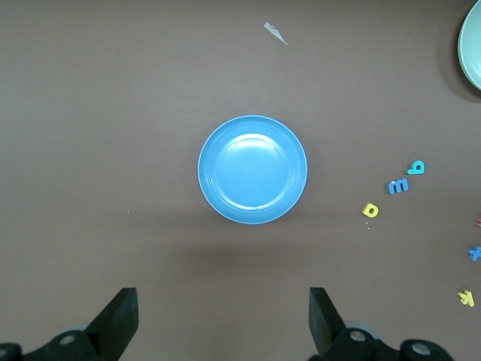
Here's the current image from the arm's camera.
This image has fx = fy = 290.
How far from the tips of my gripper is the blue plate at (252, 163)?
My estimate: 15.5 inches.

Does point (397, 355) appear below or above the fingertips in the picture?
Point (397, 355) appears below the fingertips in the picture.

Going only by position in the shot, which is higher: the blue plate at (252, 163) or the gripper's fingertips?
In the shot, the blue plate at (252, 163) appears higher than the gripper's fingertips.

